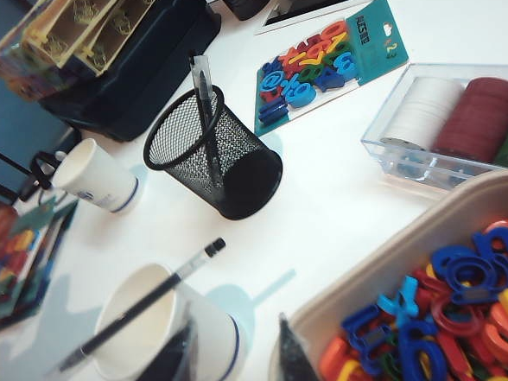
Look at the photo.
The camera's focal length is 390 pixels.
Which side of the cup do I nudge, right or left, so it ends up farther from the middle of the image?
Right.
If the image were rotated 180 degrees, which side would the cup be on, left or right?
Right.
